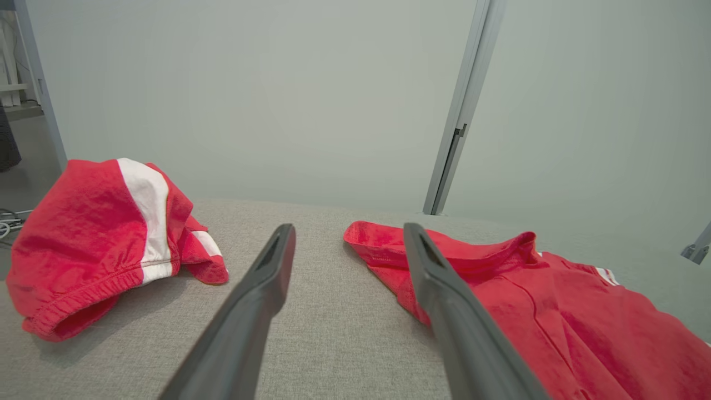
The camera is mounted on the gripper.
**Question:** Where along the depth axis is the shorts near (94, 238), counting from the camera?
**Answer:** 8.8 inches

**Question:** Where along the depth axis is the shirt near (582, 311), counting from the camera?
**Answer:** 9.5 inches

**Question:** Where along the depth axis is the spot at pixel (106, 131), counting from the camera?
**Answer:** 24.1 inches

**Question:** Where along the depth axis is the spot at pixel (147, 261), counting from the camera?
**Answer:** 8.9 inches

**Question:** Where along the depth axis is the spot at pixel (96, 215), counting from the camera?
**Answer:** 8.8 inches

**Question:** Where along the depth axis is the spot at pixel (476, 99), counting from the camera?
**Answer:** 27.2 inches

